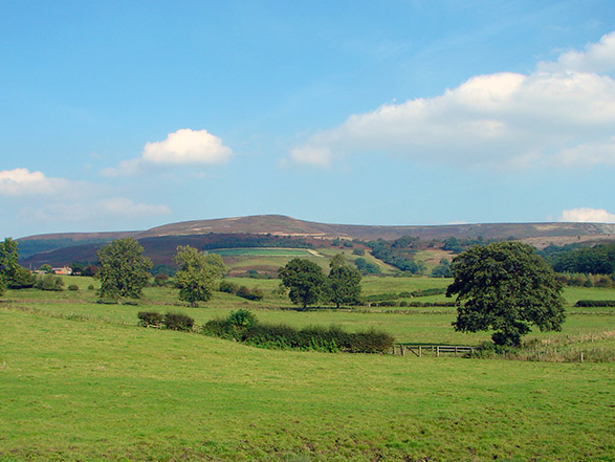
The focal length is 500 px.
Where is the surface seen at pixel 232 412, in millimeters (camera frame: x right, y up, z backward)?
(-3060, -7362, -19895)

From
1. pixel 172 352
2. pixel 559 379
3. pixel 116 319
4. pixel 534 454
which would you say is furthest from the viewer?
pixel 116 319

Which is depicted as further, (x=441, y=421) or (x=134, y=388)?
(x=134, y=388)

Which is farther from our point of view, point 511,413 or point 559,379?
point 559,379

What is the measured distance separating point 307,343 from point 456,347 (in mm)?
12984

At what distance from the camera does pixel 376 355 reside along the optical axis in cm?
4266

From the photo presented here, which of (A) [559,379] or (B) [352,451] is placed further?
(A) [559,379]

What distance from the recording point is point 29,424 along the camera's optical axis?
53.4ft

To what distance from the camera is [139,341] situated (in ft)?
127

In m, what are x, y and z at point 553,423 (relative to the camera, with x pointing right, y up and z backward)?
(9.02, -7.10, -18.45)

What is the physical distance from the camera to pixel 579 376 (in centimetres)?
3065

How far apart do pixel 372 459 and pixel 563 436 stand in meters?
6.91

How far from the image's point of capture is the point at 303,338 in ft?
148

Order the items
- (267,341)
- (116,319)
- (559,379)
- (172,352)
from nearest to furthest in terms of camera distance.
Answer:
1. (559,379)
2. (172,352)
3. (267,341)
4. (116,319)

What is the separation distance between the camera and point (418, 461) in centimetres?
1450

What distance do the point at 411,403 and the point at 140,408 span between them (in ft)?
38.3

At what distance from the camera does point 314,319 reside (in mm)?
78586

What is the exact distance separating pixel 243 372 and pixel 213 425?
1335cm

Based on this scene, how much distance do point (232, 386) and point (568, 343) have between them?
34624mm

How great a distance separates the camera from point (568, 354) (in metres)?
38.4

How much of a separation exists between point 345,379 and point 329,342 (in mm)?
15357

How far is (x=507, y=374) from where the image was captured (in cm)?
3205

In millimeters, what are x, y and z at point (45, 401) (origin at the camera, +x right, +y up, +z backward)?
(-10624, -6943, -19662)
